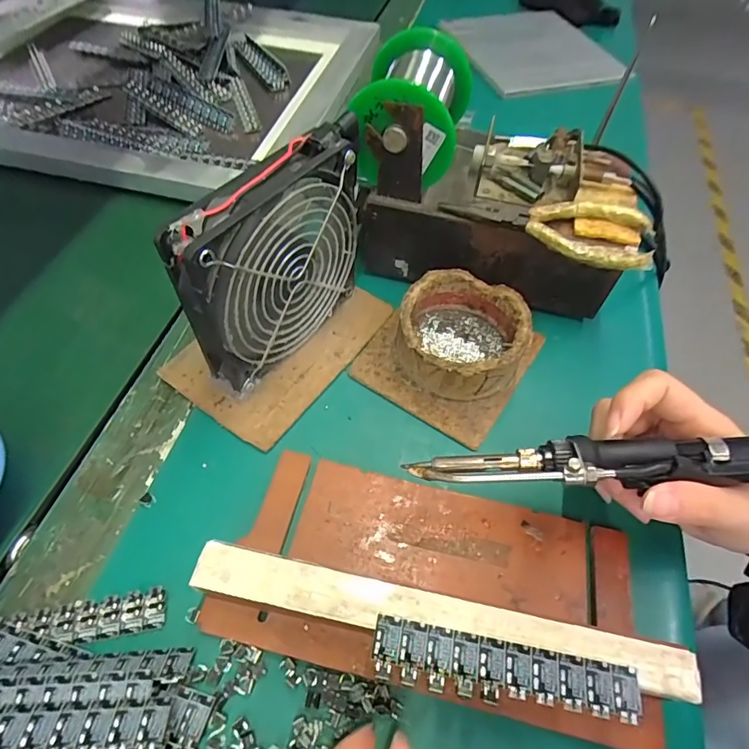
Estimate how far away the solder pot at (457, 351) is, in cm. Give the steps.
Edges: (394, 337), (532, 337)
True span ≈ 9.2 cm
Span in pixels = 532 - 394 = 138 px
Focal length ≈ 470 px
Distance = focal length · true span / span in pixels = 470 · 9.2 / 138 = 31.3 cm
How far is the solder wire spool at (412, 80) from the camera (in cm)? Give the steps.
Edges: (423, 27), (423, 189)
True span ≈ 10.5 cm
Span in pixels = 189 - 27 = 162 px
Distance = focal length · true span / span in pixels = 470 · 10.5 / 162 = 30.5 cm
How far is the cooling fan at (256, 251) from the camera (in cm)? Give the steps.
Edges: (162, 262), (359, 130)
True span ≈ 14.3 cm
Span in pixels = √((359 - 162)² + (262 - 130)²) = 237 px
Distance = focal length · true span / span in pixels = 470 · 14.3 / 237 = 28.4 cm
